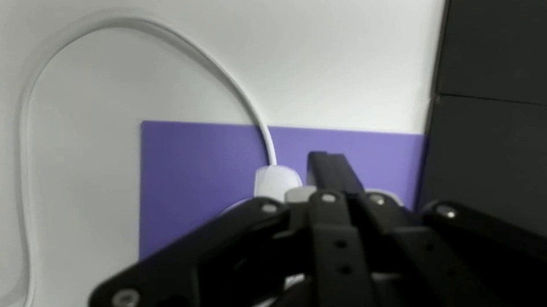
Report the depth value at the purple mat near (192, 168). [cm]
The purple mat near (192, 168) appears at a camera distance of 38.3cm.

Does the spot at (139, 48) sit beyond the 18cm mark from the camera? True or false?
True

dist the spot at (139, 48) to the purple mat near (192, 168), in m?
A straight line from the spot at (139, 48) to the purple mat near (192, 168) would be 0.115m long.

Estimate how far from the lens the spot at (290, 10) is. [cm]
Measured from the camera, the spot at (290, 10) is 36.0cm away.

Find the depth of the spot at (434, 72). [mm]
The spot at (434, 72) is at a depth of 374mm.

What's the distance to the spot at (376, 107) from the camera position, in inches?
The spot at (376, 107) appears at a camera distance of 14.9in.

